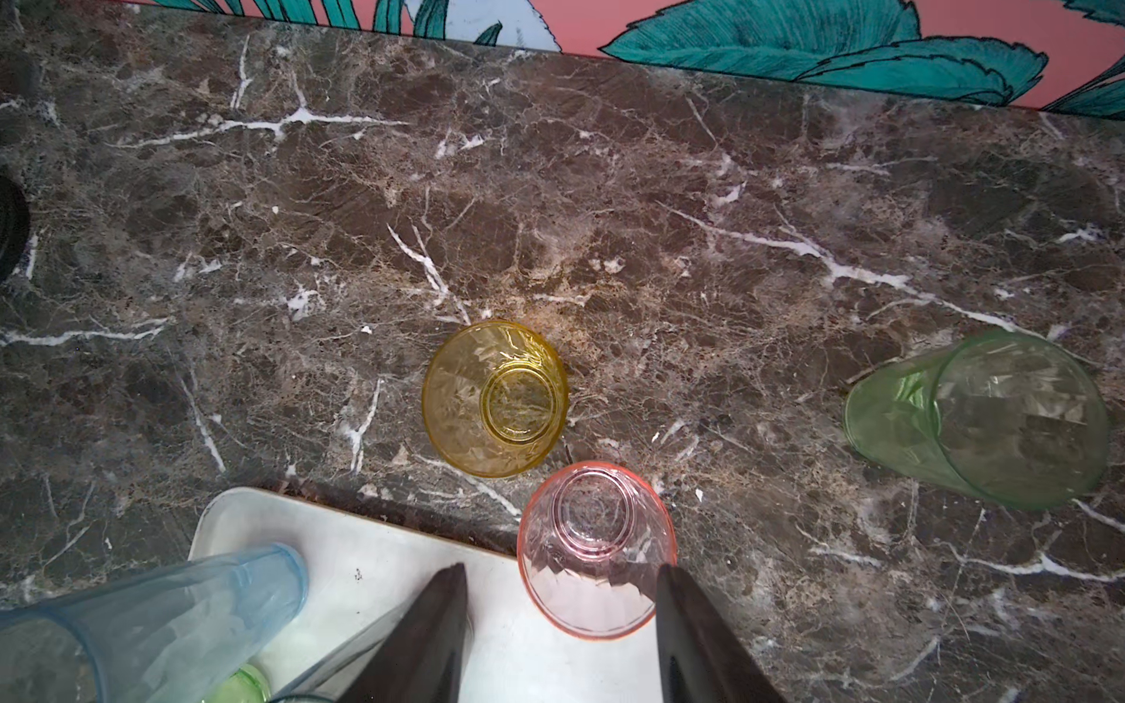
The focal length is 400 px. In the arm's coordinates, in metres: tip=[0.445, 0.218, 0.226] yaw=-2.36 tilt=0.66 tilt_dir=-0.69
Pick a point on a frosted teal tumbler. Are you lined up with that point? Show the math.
Frosted teal tumbler: pixel (150, 638)
Where the gripper would land if lowered straight down: (580, 489)
Gap right in the picture ≈ -0.201 m
Gap up in the picture ≈ -0.055 m
Picture right, in the arm's axes = (cos(yaw), sin(yaw)) = (cos(-2.36), sin(-2.36)) = (-0.710, -0.704)
Picture up, in the arm's axes = (-sin(yaw), cos(yaw)) = (0.704, -0.710)
Move = gap right * picture right + gap up * picture up = -0.201 * (-0.710, -0.704) + (-0.055) * (0.704, -0.710) = (0.104, 0.181) m
New position = tip + move = (0.445, 0.218) + (0.104, 0.181) = (0.549, 0.399) m
Distance to move = sqrt(0.104^2 + 0.181^2) = 0.209 m
Lined up (within 0.02 m)? 0.209 >= 0.02, so no
